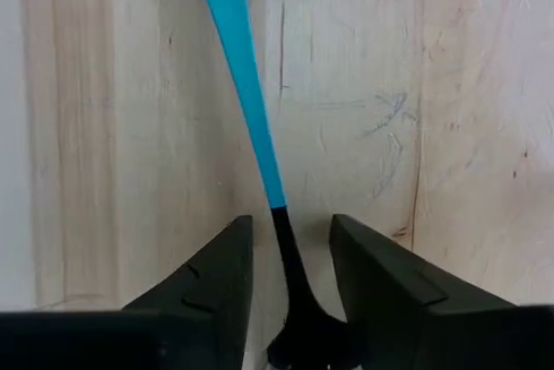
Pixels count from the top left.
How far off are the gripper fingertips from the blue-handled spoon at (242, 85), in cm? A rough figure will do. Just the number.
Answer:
5
